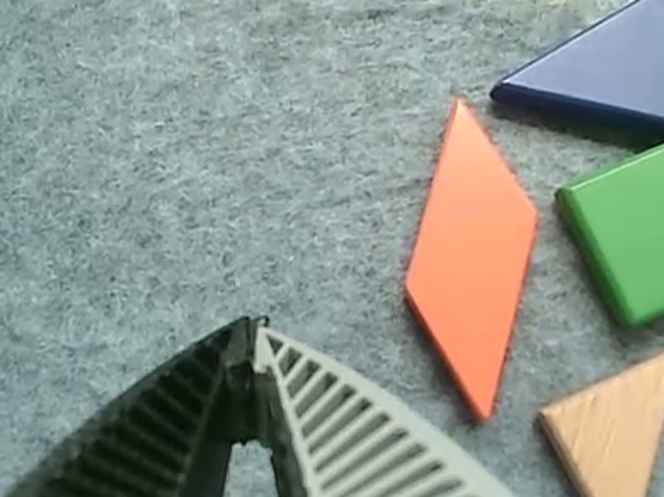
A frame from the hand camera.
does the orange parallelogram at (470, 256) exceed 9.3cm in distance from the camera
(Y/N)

Y

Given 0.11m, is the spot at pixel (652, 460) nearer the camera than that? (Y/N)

N

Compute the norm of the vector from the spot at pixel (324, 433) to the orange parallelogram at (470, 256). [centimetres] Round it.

8cm

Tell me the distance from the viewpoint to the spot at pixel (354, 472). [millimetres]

94mm

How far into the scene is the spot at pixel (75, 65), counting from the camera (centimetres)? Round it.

20cm

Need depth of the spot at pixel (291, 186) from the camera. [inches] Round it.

8in

